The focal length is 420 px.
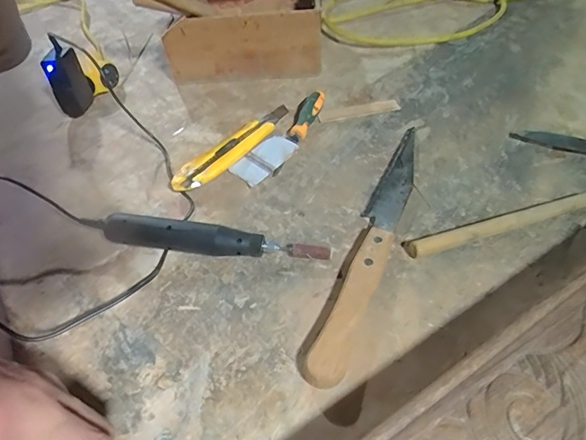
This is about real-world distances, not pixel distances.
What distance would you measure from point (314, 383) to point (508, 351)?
0.417ft

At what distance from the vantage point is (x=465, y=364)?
259 mm

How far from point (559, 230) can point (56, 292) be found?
448 millimetres

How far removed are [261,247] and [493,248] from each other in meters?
0.204

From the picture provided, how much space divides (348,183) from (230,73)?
0.830ft

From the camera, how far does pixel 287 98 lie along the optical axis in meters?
0.549

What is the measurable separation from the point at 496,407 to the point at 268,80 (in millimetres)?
464

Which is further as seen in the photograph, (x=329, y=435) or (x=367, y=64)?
(x=367, y=64)

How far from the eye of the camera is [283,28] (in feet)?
1.717

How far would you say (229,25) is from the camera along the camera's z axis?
0.532 meters

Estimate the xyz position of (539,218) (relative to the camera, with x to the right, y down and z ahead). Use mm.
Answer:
(224, -2, 379)

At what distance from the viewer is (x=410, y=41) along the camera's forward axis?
2.014 feet

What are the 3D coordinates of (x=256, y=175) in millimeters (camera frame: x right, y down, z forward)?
(-38, -47, 440)

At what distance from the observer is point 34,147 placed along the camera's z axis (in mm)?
504

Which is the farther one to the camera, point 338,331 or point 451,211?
point 451,211

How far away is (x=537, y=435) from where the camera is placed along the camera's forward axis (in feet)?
0.779

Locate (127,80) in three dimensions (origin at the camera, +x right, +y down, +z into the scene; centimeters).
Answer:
(-23.7, -19.9, 59.7)

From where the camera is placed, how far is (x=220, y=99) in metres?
0.553

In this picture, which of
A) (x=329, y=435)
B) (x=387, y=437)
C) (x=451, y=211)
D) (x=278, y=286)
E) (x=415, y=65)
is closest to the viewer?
(x=387, y=437)

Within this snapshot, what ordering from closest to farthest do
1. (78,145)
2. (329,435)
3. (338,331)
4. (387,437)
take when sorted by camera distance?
(387,437), (329,435), (338,331), (78,145)

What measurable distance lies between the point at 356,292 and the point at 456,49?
0.454 meters

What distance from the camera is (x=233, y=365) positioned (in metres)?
0.310

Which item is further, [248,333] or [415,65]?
[415,65]
